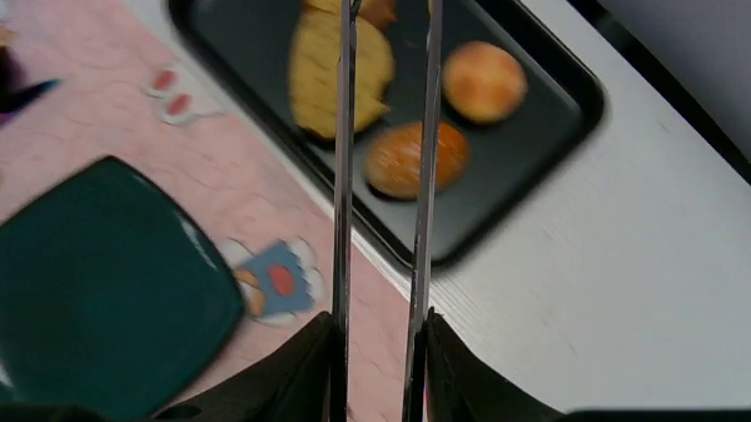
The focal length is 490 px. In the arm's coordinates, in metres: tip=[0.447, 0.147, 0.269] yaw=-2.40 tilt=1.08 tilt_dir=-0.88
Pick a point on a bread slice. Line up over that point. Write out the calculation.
Bread slice: at (316, 43)
Spot straight below the gripper: (362, 347)
Offset right in the image ≈ -0.046 m
Offset up in the image ≈ 0.246 m
Image right, in the arm's axes = (cos(yaw), sin(yaw)) = (cos(-2.40), sin(-2.40)) = (-0.737, -0.675)
Image up, in the arm's axes = (-sin(yaw), cos(yaw)) = (0.675, -0.737)
Move = offset right × image right + offset up × image up = -0.046 × (-0.737, -0.675) + 0.246 × (0.675, -0.737) = (0.200, -0.150) m
Target = tip + move = (0.447, 0.147) + (0.200, -0.150) = (0.647, -0.003) m
Length of the move = √(0.200² + (-0.150)²) = 0.250 m
Lined up before moving (within 0.02 m)? 0.250 ≥ 0.02, so no
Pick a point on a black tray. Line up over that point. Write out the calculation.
Black tray: at (234, 11)
Spot straight below the gripper: (362, 347)
Offset right in the image ≈ -0.120 m
Offset up in the image ≈ 0.288 m
Image right, in the arm's axes = (cos(yaw), sin(yaw)) = (cos(-2.40), sin(-2.40)) = (-0.737, -0.675)
Image up, in the arm's axes = (-sin(yaw), cos(yaw)) = (0.675, -0.737)
Move = offset right × image right + offset up × image up = -0.120 × (-0.737, -0.675) + 0.288 × (0.675, -0.737) = (0.283, -0.131) m
Target = tip + move = (0.447, 0.147) + (0.283, -0.131) = (0.730, 0.016) m
Length of the move = √(0.283² + (-0.131)²) = 0.312 m
Lined up before moving (within 0.02 m)? 0.312 ≥ 0.02, so no
